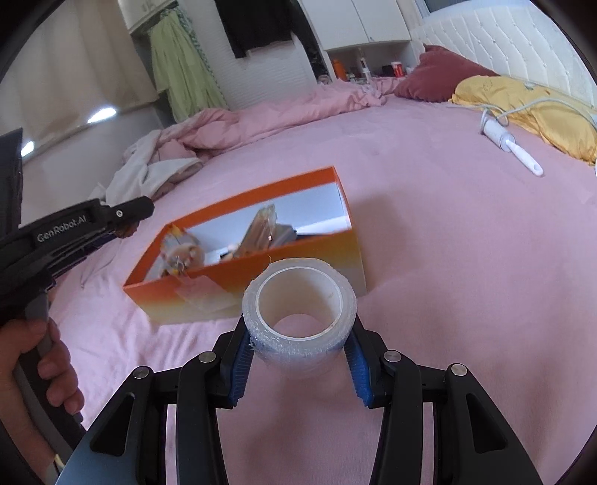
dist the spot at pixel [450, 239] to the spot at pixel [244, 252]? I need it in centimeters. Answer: about 18.6 centimeters
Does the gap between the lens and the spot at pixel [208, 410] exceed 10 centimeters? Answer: nope
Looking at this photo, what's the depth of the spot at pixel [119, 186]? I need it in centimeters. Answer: about 68.9 centimeters
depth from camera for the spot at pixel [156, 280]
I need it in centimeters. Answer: about 17.3 centimeters
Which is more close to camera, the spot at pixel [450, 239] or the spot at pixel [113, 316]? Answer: the spot at pixel [450, 239]
